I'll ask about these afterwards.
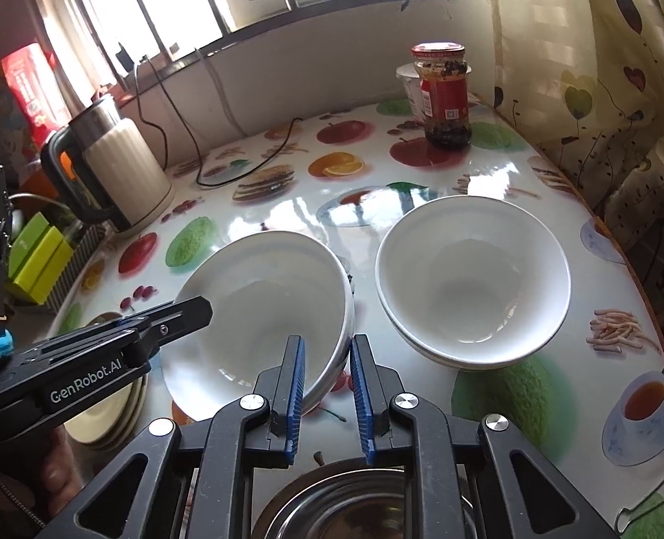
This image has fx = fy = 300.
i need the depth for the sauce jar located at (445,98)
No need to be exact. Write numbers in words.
eleven inches
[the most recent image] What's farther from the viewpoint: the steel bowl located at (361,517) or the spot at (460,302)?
the spot at (460,302)
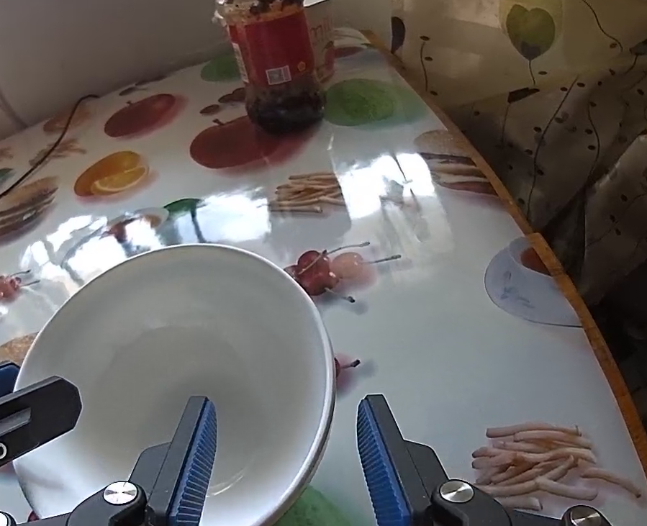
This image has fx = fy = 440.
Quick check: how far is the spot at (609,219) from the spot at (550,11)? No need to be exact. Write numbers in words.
eight inches
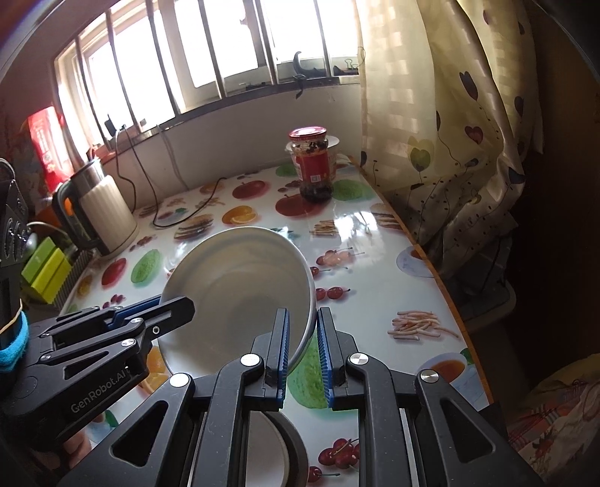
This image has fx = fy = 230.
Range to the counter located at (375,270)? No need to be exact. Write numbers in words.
eleven inches
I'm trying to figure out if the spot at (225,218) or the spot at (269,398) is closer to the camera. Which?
the spot at (269,398)
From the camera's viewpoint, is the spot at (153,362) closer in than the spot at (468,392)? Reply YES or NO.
NO
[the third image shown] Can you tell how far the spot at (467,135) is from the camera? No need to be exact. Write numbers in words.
fifteen inches
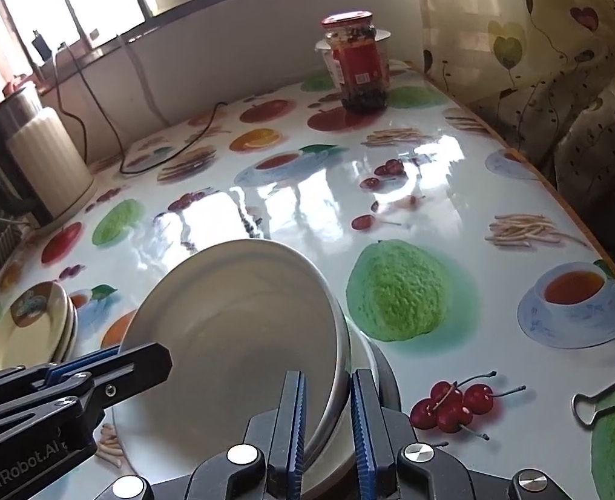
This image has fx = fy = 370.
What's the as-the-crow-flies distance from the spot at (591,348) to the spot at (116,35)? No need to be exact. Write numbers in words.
thirty-two inches
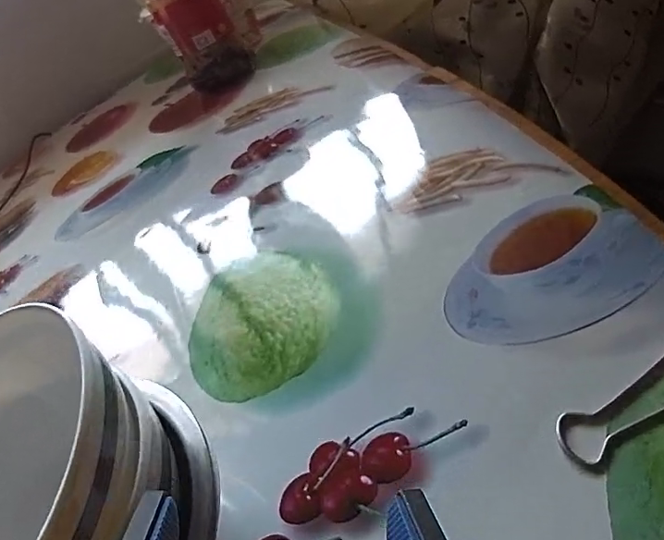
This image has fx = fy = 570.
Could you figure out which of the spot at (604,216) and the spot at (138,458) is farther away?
the spot at (604,216)
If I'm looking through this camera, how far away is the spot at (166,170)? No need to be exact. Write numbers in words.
sixteen inches
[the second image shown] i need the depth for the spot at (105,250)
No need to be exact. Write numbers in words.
eleven inches
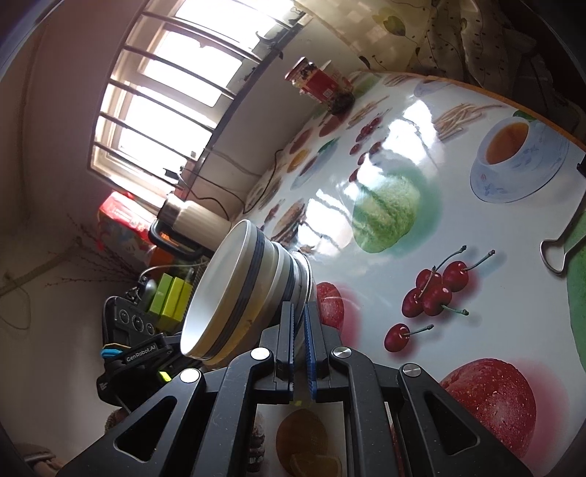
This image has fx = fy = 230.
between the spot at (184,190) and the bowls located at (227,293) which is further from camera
the spot at (184,190)
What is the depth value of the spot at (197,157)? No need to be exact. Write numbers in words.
twenty-eight inches
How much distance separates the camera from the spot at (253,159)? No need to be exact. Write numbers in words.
twenty-eight inches
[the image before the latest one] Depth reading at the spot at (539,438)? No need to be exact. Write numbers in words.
six inches
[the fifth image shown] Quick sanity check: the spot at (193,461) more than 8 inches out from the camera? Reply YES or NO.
NO
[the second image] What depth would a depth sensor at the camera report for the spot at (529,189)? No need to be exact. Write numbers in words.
sixteen inches
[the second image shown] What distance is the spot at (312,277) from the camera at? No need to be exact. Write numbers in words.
nine inches
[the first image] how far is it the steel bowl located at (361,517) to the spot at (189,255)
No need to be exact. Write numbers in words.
thirteen inches
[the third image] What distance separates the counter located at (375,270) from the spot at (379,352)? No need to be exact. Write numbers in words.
four inches
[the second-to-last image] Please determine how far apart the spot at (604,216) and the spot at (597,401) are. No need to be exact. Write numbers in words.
three inches
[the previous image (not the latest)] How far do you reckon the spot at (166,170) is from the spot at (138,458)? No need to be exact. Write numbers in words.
twelve inches
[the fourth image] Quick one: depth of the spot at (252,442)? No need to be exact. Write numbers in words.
three inches
